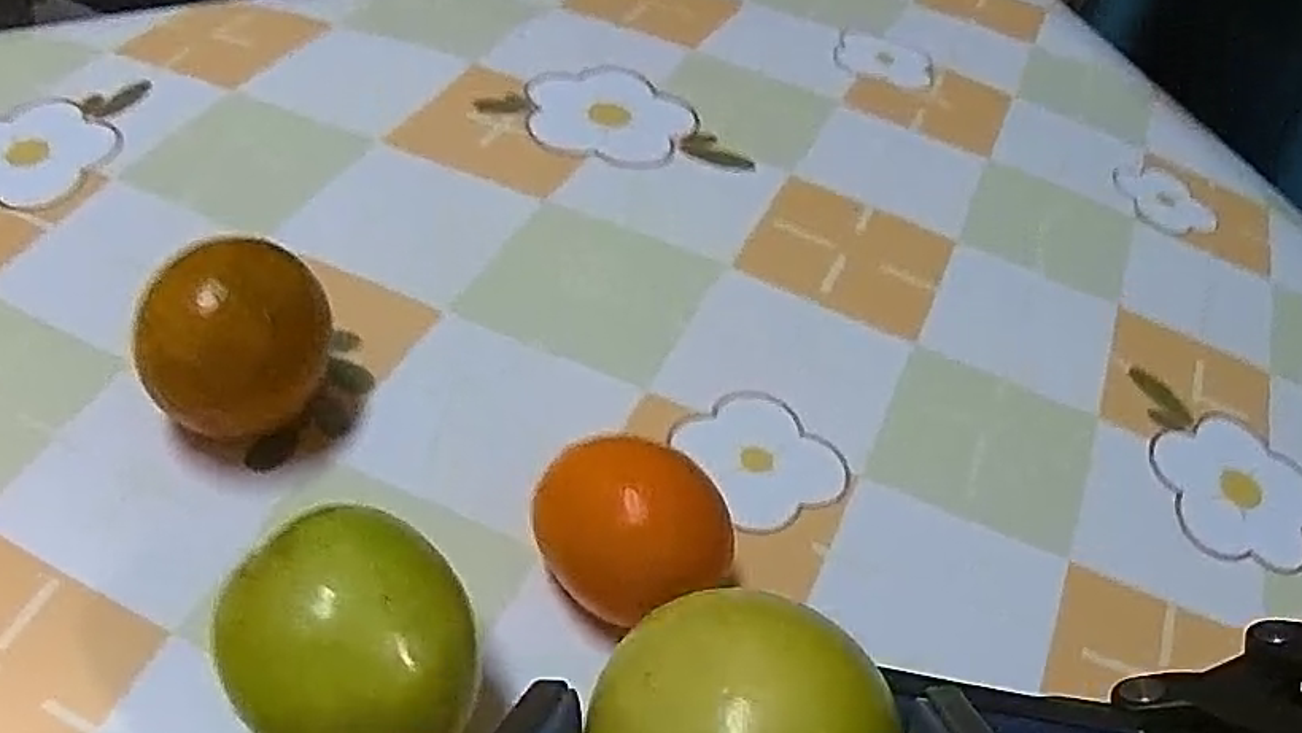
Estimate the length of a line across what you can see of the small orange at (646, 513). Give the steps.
Physical span ≈ 3.6 cm
Edges: (546, 560), (712, 484)
Apparent span = √((712 - 546)² + (560 - 484)²) = 183 px
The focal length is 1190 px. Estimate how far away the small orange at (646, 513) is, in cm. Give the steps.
Distance from the camera = focal length · physical span / apparent span = 1190 · 3.6 / 183 = 23.4 cm
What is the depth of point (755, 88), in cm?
39.9
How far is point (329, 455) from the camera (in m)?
0.26
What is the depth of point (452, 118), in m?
0.35
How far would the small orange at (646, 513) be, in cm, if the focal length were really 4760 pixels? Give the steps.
Distance from the camera = focal length · physical span / apparent span = 4760 · 3.6 / 183 = 93.6 cm
